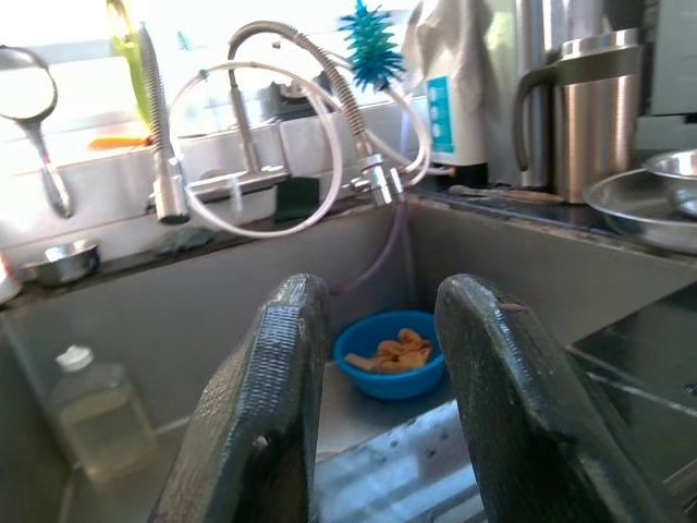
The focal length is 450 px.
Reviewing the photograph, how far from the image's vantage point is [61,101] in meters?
0.528

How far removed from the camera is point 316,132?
63.1cm

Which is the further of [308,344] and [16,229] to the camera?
[16,229]

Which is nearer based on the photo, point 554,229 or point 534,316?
point 534,316

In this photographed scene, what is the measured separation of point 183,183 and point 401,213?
35.7 cm

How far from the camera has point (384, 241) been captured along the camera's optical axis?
2.124 feet

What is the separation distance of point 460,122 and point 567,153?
0.567 feet

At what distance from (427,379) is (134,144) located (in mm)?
495

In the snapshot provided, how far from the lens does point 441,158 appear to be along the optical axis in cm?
64.3

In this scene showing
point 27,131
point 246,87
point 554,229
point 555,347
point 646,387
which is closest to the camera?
point 555,347

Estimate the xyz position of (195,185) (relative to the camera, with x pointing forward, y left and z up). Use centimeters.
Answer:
(53.8, 19.7, 9.2)

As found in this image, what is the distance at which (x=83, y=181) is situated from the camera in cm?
53.2

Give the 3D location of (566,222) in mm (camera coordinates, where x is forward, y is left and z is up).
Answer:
(408, -205, 35)

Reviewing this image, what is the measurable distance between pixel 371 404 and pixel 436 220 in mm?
258

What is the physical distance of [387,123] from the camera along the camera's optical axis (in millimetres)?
661

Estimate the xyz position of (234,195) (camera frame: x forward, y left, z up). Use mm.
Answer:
(514, 141, 76)

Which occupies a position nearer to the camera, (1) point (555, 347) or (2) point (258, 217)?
(1) point (555, 347)

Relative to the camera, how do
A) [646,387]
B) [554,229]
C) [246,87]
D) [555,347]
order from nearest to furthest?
[555,347] → [646,387] → [554,229] → [246,87]

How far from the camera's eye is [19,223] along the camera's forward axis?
1.682 ft

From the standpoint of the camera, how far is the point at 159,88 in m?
0.360

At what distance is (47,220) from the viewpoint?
20.64 inches

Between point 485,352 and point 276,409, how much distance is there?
0.036 m

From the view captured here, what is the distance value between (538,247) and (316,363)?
40.6 centimetres
